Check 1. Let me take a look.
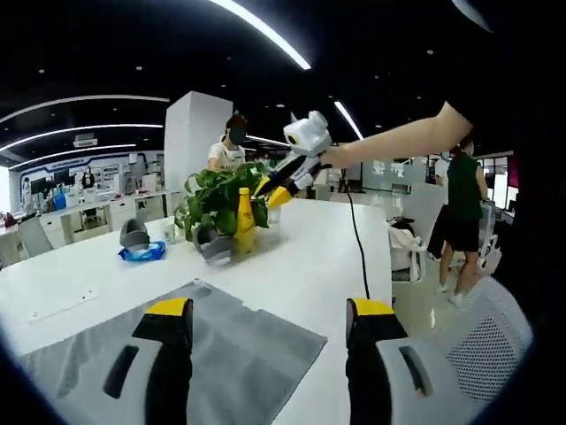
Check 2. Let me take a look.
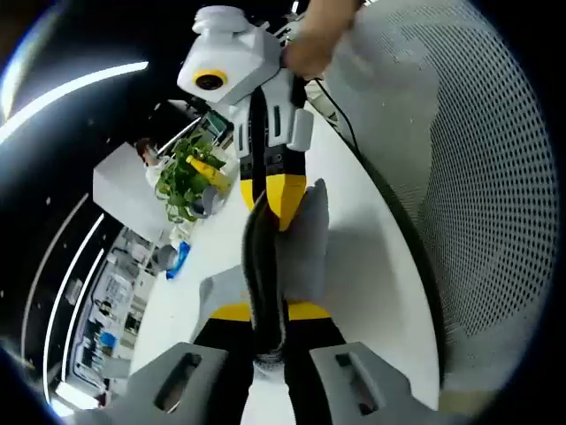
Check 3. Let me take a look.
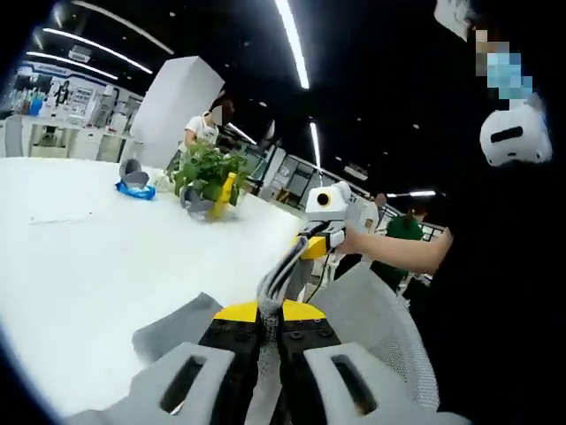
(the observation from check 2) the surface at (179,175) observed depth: 0.7m
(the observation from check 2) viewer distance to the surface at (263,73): 0.1m
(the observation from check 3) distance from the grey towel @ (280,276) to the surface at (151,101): 4.0m
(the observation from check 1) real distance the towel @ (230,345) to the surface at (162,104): 4.6m
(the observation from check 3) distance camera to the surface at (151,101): 2.5m
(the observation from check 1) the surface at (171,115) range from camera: 3.1m
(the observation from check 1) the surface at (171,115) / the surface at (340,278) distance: 4.2m
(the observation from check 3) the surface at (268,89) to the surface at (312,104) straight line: 1.0m
